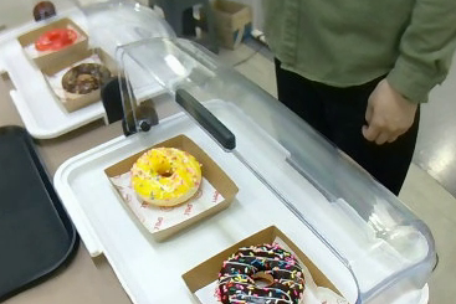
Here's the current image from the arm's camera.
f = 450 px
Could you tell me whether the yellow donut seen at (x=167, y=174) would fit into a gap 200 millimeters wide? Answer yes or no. yes
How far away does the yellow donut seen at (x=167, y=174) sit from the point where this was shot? 0.605 meters
